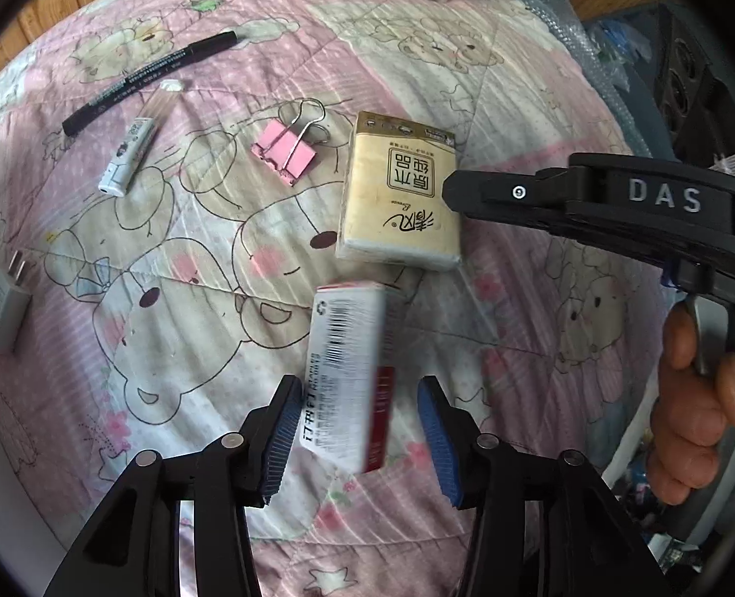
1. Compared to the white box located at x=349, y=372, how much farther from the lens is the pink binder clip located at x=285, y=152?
2.5 cm
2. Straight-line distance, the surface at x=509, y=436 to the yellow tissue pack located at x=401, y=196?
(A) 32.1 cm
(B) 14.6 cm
B
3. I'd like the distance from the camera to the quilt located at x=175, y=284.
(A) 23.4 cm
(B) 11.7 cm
B
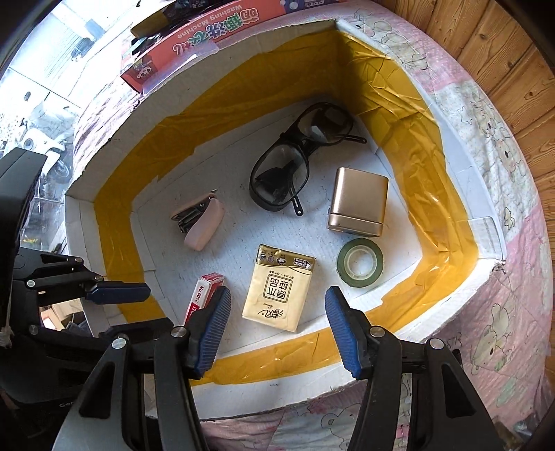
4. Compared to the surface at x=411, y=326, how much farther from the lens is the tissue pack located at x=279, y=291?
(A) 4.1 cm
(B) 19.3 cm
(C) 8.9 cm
C
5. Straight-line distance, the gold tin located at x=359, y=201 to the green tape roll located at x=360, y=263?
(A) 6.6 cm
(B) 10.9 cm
A
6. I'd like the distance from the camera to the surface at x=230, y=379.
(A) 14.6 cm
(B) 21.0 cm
A
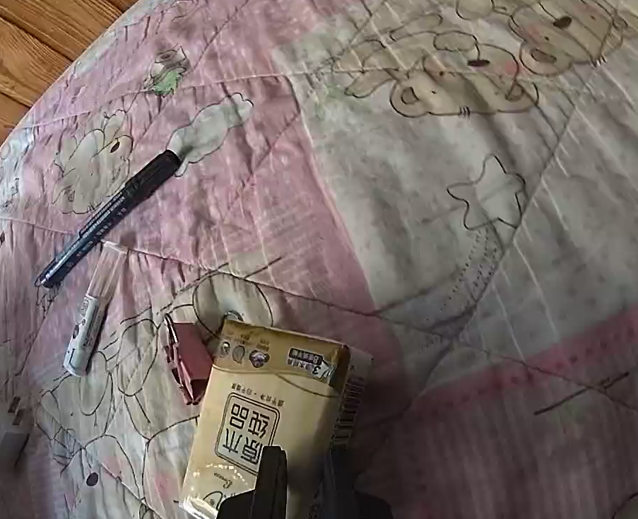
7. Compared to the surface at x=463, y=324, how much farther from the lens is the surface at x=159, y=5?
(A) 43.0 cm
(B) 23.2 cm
B
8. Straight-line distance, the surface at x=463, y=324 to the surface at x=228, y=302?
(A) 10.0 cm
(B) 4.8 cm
A
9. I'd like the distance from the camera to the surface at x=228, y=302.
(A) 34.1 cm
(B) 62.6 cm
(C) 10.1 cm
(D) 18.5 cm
D
